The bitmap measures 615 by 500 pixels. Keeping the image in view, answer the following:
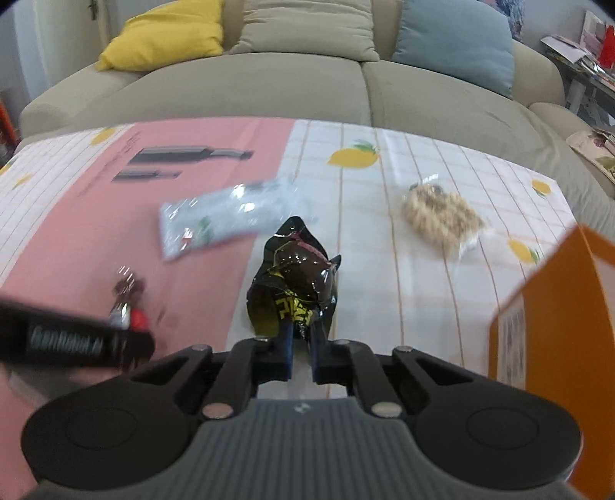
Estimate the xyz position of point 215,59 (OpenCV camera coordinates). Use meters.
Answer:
(-0.254, -0.574, 0.651)

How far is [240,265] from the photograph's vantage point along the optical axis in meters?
0.23

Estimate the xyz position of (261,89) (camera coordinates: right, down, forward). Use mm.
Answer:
(-83, -336, 495)

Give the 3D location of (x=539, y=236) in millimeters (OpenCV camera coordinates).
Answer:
(296, -29, 271)

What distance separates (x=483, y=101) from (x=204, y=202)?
0.74 meters

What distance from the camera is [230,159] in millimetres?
328

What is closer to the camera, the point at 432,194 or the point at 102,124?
the point at 432,194

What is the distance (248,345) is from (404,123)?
488mm

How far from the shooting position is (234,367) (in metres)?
0.07

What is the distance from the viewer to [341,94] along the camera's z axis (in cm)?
50.7

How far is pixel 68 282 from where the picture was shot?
204mm

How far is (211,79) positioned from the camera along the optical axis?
53.9 centimetres

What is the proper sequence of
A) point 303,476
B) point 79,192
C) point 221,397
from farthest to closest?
point 79,192 → point 221,397 → point 303,476

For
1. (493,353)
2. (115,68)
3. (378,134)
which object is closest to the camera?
(493,353)

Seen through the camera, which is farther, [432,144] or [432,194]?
[432,144]

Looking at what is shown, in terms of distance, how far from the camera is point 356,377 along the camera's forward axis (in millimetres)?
71

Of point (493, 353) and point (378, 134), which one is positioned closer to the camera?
point (493, 353)

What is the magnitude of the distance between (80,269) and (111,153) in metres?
0.23

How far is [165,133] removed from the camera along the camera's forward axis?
38.4 centimetres

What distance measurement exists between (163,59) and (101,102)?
0.28 metres

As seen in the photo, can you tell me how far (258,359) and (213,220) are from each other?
185mm

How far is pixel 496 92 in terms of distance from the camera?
694mm

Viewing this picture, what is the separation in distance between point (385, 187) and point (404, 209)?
0.04 metres
